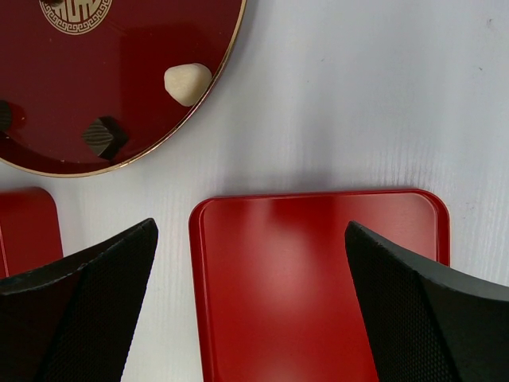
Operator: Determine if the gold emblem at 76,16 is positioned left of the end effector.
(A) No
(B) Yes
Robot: B
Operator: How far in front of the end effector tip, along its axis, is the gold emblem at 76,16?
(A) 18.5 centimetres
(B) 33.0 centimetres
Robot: A
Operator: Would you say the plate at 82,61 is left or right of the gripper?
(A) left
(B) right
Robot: A
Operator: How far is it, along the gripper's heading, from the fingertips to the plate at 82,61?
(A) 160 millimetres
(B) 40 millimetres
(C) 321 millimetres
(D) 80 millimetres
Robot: A
